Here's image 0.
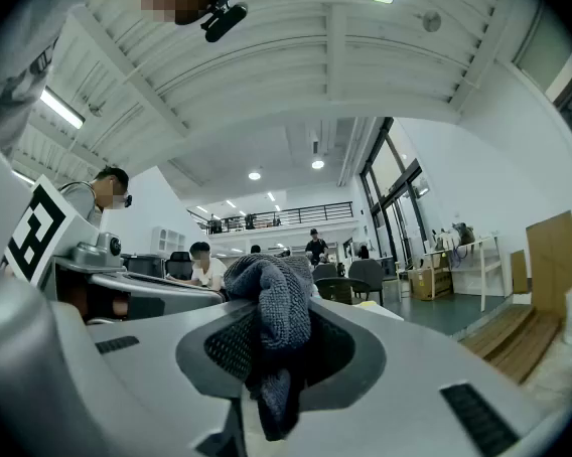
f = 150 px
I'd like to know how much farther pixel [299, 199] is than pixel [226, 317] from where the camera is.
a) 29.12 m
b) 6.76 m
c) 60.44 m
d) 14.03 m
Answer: b
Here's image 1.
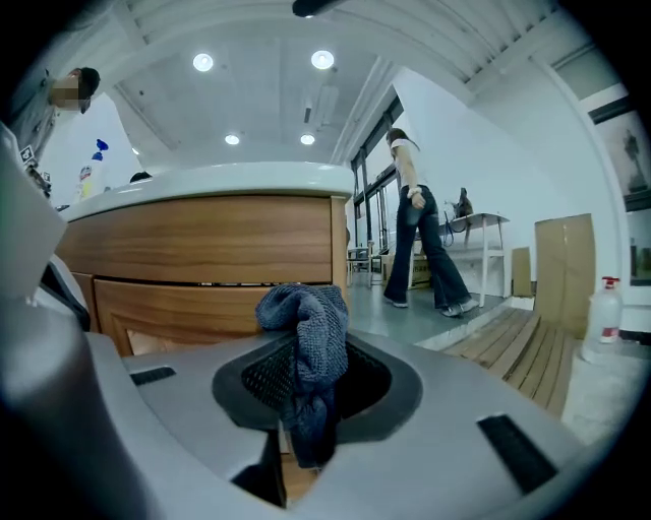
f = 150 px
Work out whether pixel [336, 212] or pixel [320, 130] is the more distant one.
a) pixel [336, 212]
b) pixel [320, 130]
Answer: b
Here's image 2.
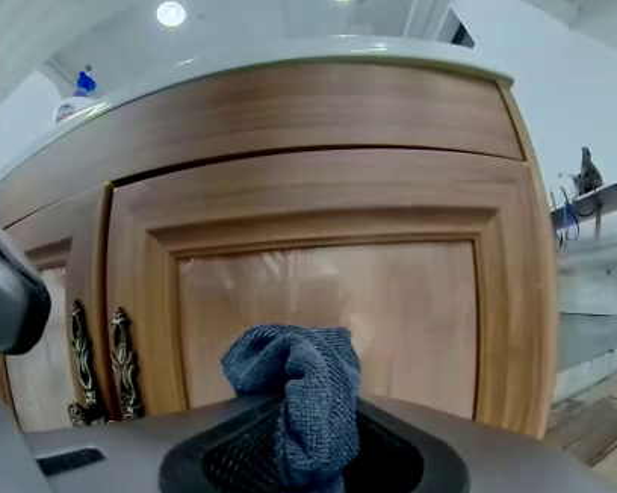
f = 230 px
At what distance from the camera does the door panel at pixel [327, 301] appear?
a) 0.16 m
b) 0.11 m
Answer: b
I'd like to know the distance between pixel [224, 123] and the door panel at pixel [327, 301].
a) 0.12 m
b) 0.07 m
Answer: a
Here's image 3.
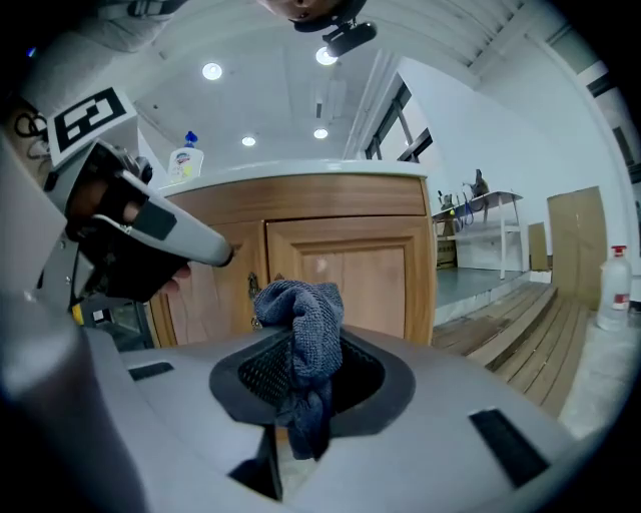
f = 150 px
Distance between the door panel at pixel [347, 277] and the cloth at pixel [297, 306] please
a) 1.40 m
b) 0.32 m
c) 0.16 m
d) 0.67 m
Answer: c
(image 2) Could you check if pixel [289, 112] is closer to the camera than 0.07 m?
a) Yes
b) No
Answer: b
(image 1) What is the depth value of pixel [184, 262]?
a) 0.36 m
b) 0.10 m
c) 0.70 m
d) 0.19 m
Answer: b
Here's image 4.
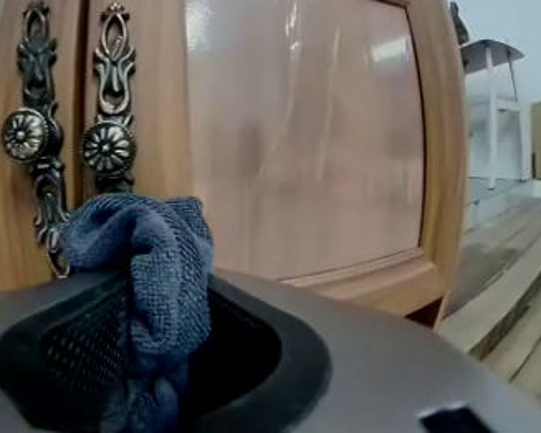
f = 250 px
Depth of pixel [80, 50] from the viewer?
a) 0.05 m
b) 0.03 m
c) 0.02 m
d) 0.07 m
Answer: d
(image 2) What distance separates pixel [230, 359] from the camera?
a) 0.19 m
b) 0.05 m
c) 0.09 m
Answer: c
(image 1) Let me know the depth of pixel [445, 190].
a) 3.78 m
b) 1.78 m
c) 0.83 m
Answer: b
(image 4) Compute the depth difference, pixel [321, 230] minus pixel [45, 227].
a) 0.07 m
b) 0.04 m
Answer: a
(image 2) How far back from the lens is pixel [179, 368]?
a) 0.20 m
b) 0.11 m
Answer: b
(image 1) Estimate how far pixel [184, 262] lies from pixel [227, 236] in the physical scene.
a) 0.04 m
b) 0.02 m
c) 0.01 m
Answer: a
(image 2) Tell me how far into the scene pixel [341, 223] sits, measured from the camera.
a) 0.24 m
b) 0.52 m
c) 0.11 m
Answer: c
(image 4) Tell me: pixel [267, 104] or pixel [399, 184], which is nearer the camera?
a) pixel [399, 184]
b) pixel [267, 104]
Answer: b
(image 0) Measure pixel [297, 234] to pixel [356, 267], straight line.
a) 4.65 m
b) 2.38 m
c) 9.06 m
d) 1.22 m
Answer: a
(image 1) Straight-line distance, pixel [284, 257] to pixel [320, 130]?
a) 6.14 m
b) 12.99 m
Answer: a
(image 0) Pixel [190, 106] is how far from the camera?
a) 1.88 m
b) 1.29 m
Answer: b
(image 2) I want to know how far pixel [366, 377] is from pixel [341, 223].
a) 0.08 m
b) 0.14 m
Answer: a
